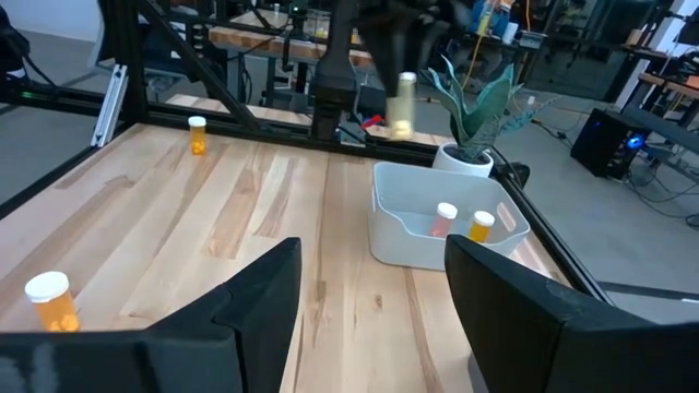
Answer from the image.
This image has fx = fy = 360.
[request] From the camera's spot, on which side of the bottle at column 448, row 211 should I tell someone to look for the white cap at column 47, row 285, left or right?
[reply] Left.
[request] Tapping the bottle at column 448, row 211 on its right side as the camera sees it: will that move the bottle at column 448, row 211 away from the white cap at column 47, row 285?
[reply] No.
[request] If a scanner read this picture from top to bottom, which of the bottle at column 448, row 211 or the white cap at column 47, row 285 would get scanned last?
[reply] The white cap.
